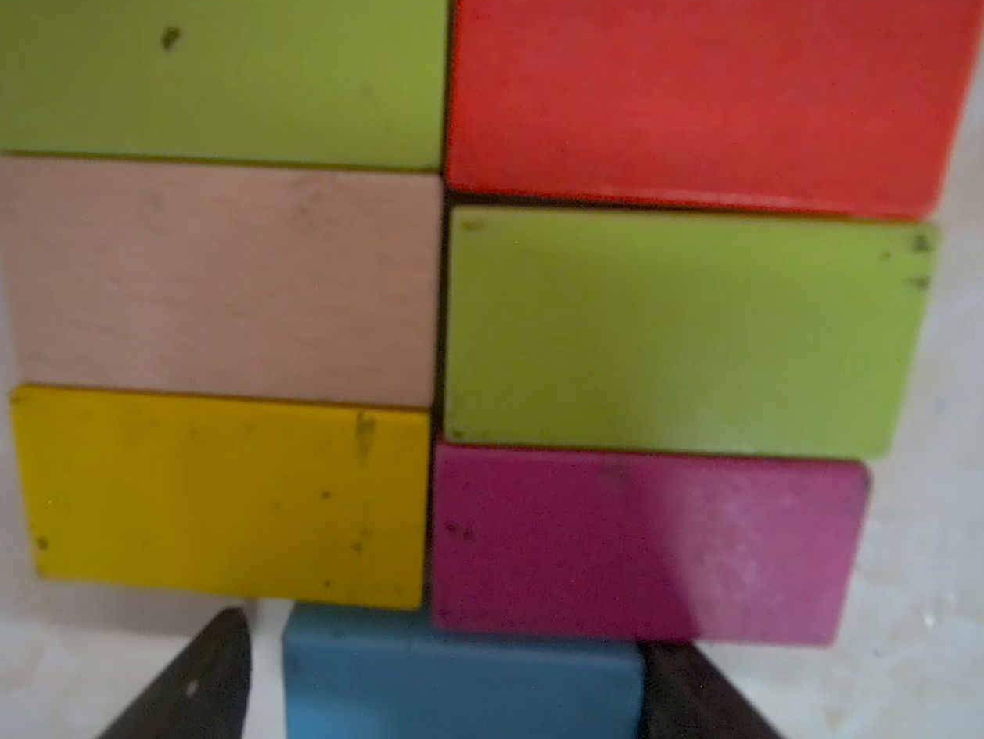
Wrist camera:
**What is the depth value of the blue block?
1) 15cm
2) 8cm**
2)

